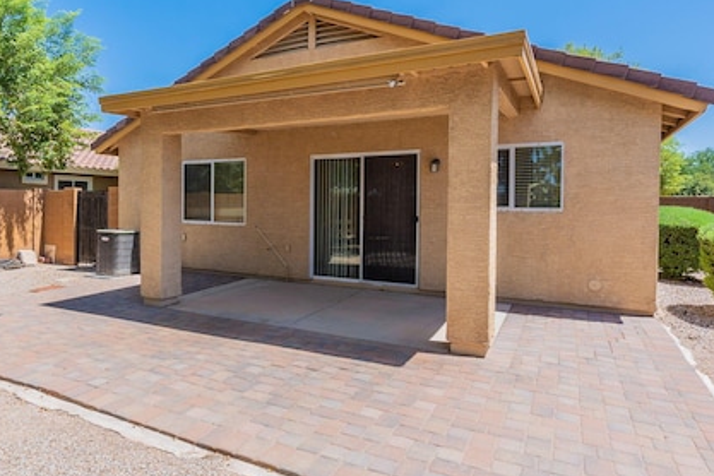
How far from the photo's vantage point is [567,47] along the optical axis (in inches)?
1128

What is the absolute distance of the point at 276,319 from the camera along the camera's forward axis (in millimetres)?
6724

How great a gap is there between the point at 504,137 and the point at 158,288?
620 centimetres

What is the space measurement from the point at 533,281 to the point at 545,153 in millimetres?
2086

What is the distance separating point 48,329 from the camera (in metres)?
5.79

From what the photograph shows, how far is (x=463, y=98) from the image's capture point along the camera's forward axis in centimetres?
525

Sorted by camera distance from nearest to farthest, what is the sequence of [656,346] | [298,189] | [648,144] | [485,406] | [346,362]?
[485,406] → [346,362] → [656,346] → [648,144] → [298,189]

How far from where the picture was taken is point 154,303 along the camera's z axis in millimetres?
7260

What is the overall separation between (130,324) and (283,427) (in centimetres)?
365

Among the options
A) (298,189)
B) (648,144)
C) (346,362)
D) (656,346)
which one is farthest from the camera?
(298,189)

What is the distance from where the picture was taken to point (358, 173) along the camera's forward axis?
9.05m

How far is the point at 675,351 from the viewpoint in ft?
19.7

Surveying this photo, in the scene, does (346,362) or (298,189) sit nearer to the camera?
(346,362)

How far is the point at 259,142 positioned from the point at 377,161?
273cm

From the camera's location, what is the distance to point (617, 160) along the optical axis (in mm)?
7415

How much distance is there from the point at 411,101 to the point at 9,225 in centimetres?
1185

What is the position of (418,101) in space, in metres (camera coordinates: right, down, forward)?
(0.68, -1.59, 5.42)

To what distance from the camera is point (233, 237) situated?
10266 millimetres

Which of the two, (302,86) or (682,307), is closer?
(302,86)

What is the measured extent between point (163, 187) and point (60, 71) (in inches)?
460

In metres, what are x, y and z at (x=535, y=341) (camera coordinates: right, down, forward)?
(2.11, 1.24, 6.10)

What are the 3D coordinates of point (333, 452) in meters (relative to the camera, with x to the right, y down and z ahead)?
(-0.19, 1.46, 3.28)
